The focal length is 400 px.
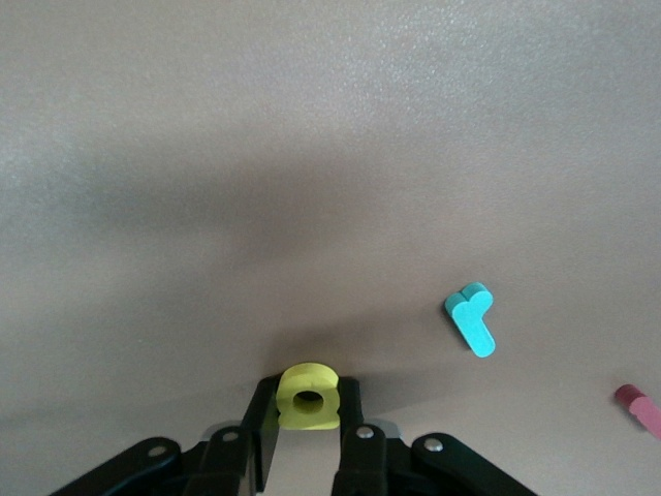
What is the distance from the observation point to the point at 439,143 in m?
0.132

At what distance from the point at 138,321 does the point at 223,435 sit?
2.18 inches

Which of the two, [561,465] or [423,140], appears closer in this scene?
[423,140]

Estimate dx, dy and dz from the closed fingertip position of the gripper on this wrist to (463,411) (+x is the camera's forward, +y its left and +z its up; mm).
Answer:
(0, -64, -3)

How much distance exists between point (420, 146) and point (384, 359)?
0.263 ft

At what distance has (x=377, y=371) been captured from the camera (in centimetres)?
15.6

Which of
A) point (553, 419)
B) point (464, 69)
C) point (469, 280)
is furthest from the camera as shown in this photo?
point (553, 419)

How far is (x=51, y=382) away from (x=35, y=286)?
0.039 metres

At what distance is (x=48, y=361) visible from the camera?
5.79 inches

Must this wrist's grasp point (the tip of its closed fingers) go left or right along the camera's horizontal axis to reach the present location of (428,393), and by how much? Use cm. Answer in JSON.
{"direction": "right", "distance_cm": 4.8}

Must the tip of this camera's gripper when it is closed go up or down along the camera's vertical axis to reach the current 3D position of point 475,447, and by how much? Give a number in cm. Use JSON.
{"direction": "down", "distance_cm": 2.2}

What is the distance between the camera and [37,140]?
124mm

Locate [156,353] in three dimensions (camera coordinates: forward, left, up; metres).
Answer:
(0.149, 0.066, -0.038)

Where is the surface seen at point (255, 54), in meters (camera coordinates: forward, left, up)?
(0.121, 0.024, 0.060)

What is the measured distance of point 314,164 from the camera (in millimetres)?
132

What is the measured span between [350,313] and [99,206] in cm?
9.3

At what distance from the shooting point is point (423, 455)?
0.105 meters

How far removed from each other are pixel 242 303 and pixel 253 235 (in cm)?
2.6

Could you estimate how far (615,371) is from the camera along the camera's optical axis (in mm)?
163

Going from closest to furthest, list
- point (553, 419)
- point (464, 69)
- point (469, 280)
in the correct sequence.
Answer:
point (464, 69) → point (469, 280) → point (553, 419)

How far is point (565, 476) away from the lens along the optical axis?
7.00 inches

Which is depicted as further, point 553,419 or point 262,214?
point 553,419

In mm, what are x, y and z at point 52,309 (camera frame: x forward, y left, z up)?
(141, 100, -20)

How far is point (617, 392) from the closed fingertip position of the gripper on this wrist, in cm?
12.8

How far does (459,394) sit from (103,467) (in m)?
0.125

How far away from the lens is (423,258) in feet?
0.471

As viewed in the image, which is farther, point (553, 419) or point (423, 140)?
point (553, 419)
